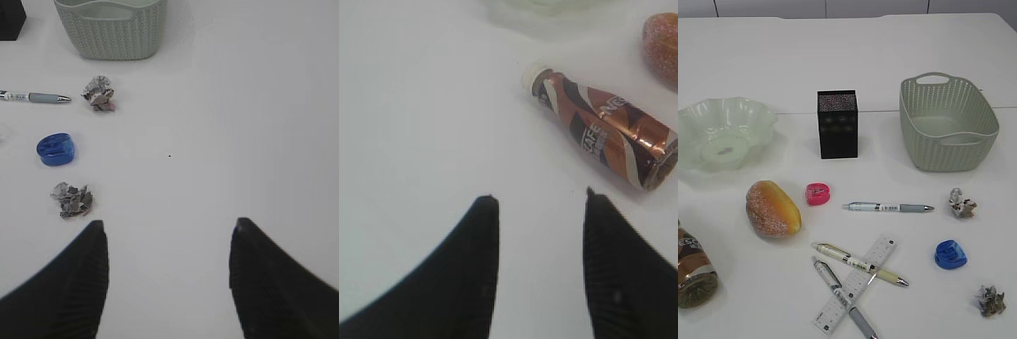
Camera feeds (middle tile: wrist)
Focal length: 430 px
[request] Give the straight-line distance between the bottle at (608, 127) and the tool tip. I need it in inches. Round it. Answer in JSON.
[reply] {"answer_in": 10}
